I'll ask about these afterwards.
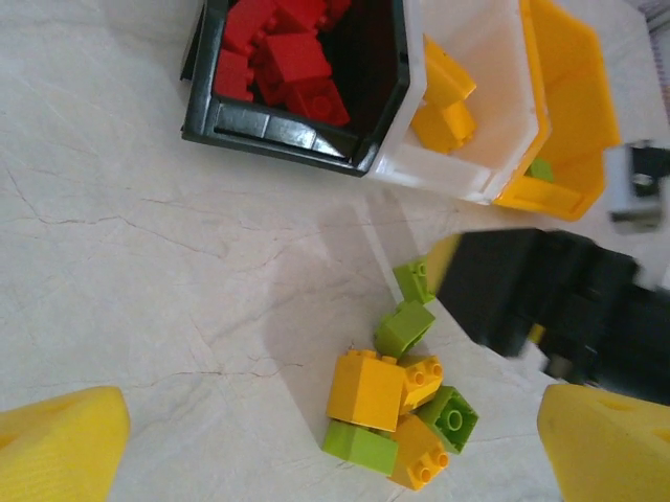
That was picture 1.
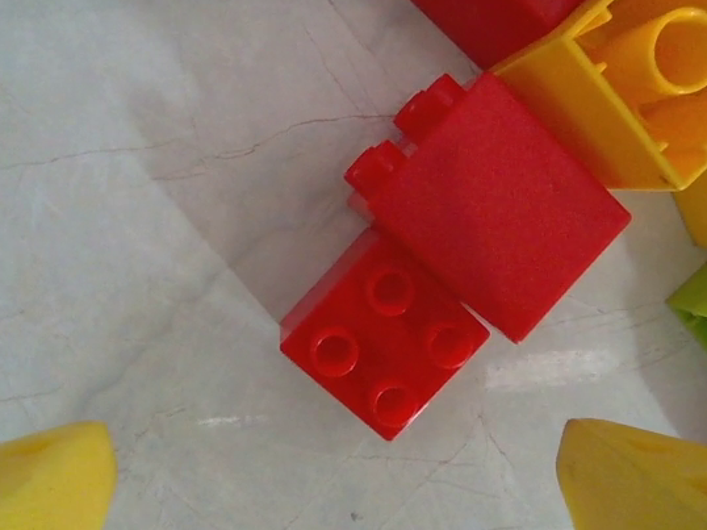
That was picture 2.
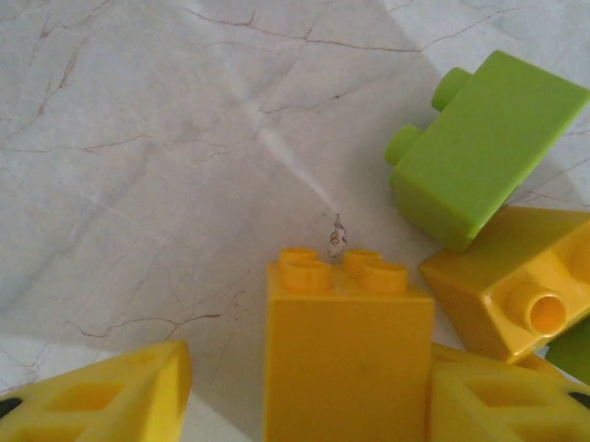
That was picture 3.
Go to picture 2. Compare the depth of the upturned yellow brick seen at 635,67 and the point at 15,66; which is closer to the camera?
the upturned yellow brick seen at 635,67
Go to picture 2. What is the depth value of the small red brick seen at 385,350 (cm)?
roughly 10.2 centimeters
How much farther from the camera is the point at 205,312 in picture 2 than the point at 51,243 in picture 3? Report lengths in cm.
2.7 centimeters
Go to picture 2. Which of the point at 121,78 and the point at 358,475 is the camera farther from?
the point at 358,475
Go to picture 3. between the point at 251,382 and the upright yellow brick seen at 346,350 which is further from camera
the point at 251,382
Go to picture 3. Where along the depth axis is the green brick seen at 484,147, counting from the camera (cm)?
roughly 6.6 centimeters
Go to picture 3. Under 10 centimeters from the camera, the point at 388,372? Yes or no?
yes
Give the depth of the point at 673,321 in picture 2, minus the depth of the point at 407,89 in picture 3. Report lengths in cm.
3.9 centimeters
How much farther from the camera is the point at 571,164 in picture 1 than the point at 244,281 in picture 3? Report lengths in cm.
29.6 centimeters
